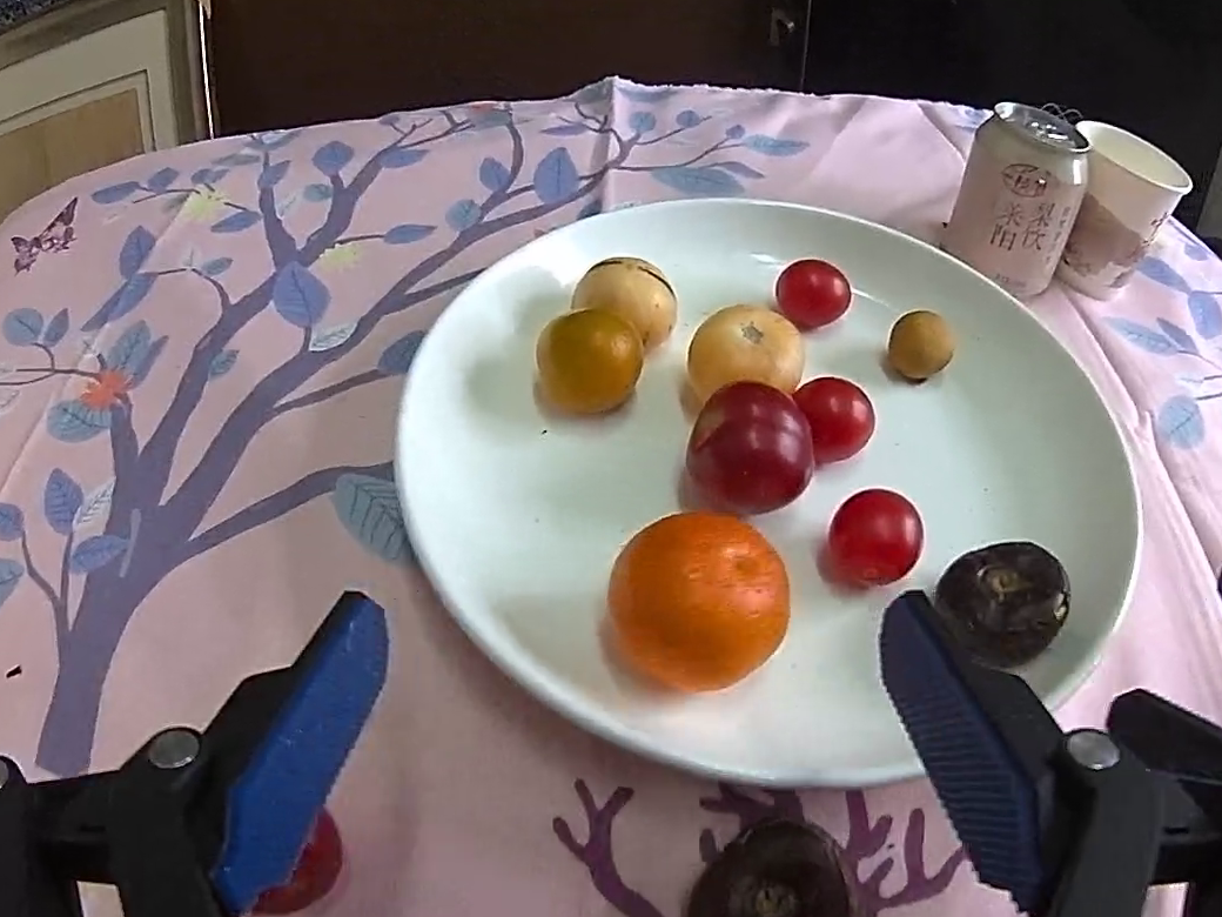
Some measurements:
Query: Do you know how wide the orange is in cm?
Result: 4.6 centimetres.
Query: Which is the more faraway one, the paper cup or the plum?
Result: The paper cup.
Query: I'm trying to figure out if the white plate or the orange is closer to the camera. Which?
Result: The orange.
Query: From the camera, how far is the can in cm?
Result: 30.7 centimetres.
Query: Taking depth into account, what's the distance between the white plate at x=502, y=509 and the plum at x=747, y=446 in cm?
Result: 7.9 centimetres.
